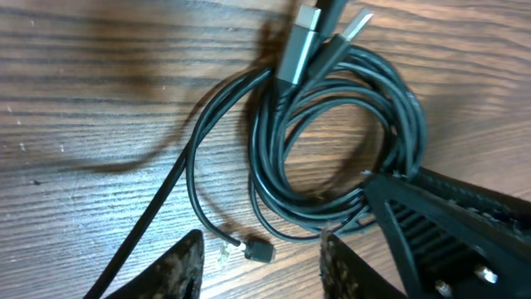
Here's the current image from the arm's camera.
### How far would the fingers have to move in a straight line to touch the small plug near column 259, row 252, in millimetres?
I'd put it at 85 mm.

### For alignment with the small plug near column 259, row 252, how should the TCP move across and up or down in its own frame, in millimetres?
It's 4 mm to the left and 64 mm down in the gripper's frame.

